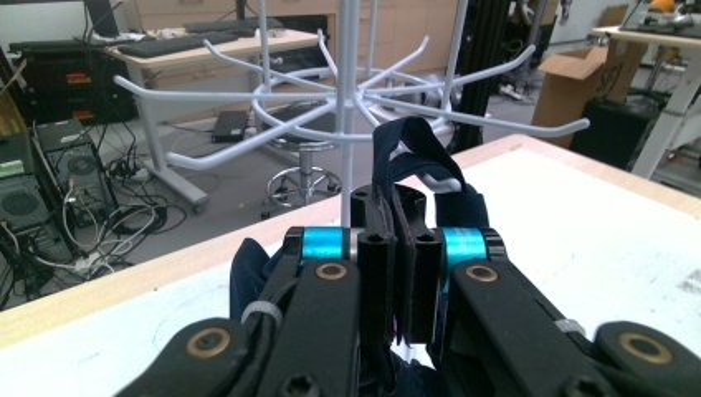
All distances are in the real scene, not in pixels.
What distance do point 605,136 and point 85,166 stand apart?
7.872ft

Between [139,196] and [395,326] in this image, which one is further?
[139,196]

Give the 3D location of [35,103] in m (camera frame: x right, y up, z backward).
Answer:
(-1.850, 0.559, -2.090)

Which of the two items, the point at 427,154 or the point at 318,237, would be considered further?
the point at 427,154

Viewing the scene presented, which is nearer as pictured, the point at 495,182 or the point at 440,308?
the point at 440,308

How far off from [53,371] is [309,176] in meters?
1.186

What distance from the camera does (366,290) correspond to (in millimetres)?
84

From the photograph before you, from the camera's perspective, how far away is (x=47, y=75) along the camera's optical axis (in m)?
2.056

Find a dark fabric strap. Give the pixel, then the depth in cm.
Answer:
(412, 157), 12.7 cm

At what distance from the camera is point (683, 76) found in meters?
1.547

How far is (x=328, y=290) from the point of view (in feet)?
0.218

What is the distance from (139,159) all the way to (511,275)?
83.33 inches

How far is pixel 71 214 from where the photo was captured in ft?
4.355

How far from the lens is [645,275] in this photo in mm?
371

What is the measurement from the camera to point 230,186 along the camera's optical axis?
5.758 ft

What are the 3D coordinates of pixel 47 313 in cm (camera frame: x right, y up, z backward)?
(-28.0, -10.6, -32.8)

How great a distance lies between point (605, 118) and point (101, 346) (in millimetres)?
2239

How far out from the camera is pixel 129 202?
1588 mm
